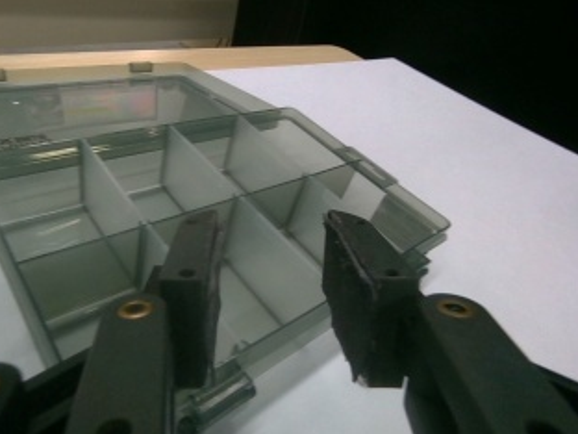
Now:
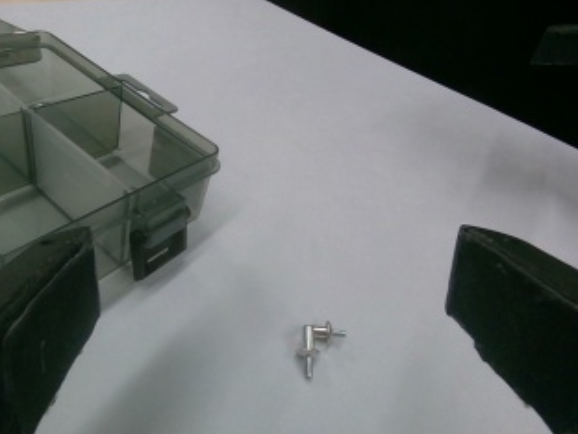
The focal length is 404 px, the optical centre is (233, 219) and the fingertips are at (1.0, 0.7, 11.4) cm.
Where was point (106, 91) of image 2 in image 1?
[346, 163]
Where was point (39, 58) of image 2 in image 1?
[275, 126]
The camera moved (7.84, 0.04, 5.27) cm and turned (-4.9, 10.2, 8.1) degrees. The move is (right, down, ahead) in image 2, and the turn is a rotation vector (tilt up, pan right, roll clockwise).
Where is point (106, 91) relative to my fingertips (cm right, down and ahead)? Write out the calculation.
In image 1: (346, 163)
Lens distortion: small
Without the rotation = (346, 163) rotated by (4.9, -10.2, -8.1) degrees = (262, 119)
Shift in x = 262 - 106 = 156 px
Pixels from centre = 262 - 233 = 29 px
Depth = (focal length * move right - pixels from centre * move ahead) / shift = (404 * 7.84 - 29 * 5.27) / 156 = (3167.36 - 152.83) / 156 = 3014.53 / 156 = 19.3 cm
Right of the camera = (x - centre x) * depth / focal length = (106 - 233) * 19.3 / 404 = -6.1 cm
Down from the camera = (y - centre y) * depth / focal length = (91 - 219) * 19.3 / 404 = -6.1 cm
Offset = (right, down, depth) - fingertips = (-6.1, -6.1, 19.3) - (1.0, 0.7, 11.4) = (-7.1, -6.8, 7.9) cm
Would closing now pinch that exact spot? no
